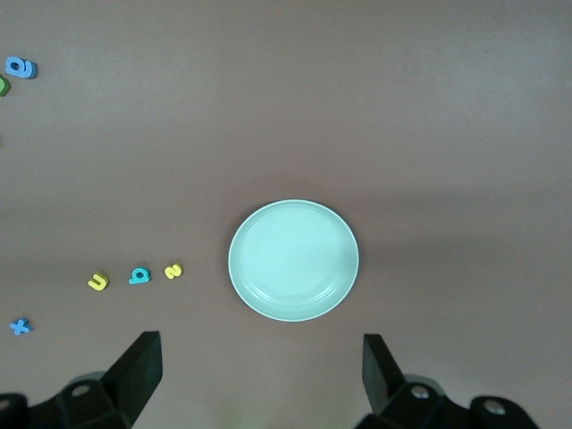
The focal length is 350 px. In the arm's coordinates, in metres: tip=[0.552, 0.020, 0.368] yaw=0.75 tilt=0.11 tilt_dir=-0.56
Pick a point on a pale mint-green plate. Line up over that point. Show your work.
Pale mint-green plate: pixel (292, 255)
Going straight down, the gripper lands at: (271, 204)
Gap right in the picture ≈ 0.032 m
Gap up in the picture ≈ -0.087 m
Picture right, in the arm's axes = (cos(yaw), sin(yaw)) = (cos(0.75), sin(0.75)) = (0.732, 0.682)
Picture up, in the arm's axes = (-sin(yaw), cos(yaw)) = (-0.682, 0.732)
Move = gap right × picture right + gap up × picture up = 0.032 × (0.732, 0.682) + (-0.087) × (-0.682, 0.732) = (0.083, -0.042) m
Goal = tip + move = (0.552, 0.020) + (0.083, -0.042) = (0.635, -0.022) m
Distance to move = √(0.083² + (-0.042)²) = 0.093 m
Already lined up (within 0.02 m)? 0.093 ≥ 0.02, so no
